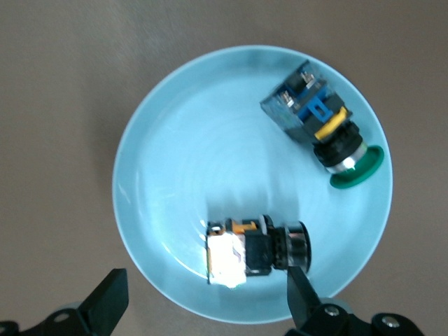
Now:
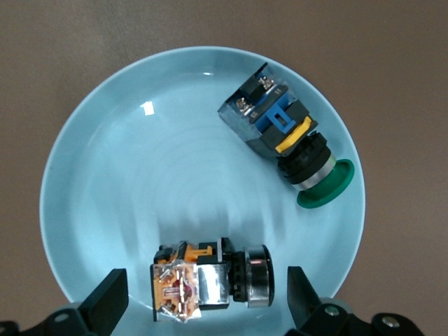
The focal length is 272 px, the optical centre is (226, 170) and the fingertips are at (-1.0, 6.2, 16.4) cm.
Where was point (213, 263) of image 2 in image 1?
[258, 235]
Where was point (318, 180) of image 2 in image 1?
[351, 164]
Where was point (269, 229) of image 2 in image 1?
[303, 207]
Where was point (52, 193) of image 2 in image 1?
[122, 174]
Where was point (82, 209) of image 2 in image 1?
[144, 188]
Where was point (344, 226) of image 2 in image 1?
[372, 206]
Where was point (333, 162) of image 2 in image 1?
[365, 148]
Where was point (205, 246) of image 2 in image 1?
[248, 222]
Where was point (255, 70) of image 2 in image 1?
[296, 66]
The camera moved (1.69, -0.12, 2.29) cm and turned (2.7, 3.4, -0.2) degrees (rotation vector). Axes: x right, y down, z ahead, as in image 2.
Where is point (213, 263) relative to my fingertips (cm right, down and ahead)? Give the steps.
Same point in image 1: (258, 235)
Lens distortion: small
Without the rotation = (258, 235) rotated by (-2.7, -3.4, 0.2) degrees = (242, 248)
Parallax in x = 242 - 213 = 29 px
Pixels from centre = 242 - 226 = 16 px
Depth = (focal length * move right - pixels from centre * move ahead) / parallax = (272 * 1.69 - 16 * 2.29) / 29 = (459.68 - 36.64) / 29 = 423.04 / 29 = 14.6 cm
Right of the camera = (x - centre x) * depth / focal length = (213 - 226) * 14.6 / 272 = -0.7 cm
Down from the camera = (y - centre y) * depth / focal length = (263 - 170) * 14.6 / 272 = 5.0 cm
From the fingertips = (right, down, depth) - fingertips = (-0.7, 5.0, 14.6) - (-1.0, 6.2, 16.4) = (0.3, -1.2, -1.8) cm
Would the fingertips close on that exact spot? maybe
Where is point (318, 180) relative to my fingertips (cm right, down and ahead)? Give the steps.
Same point in image 1: (351, 164)
Lens distortion: small
Without the rotation = (351, 164) rotated by (-2.7, -3.4, 0.2) degrees = (332, 177)
Parallax in x = 332 - 318 = 14 px
Pixels from centre = 332 - 226 = 106 px
Depth = (focal length * move right - pixels from centre * move ahead) / parallax = (272 * 1.69 - 106 * 2.29) / 14 = (459.68 - 242.74) / 14 = 216.94 / 14 = 15.5 cm
Right of the camera = (x - centre x) * depth / focal length = (318 - 226) * 15.5 / 272 = 5.2 cm
Down from the camera = (y - centre y) * depth / focal length = (180 - 170) * 15.5 / 272 = 0.6 cm
From the fingertips = (right, down, depth) - fingertips = (5.2, 0.6, 15.5) - (-1.0, 6.2, 16.4) = (6.2, -5.6, -0.9) cm
Would the fingertips close on that exact spot? no
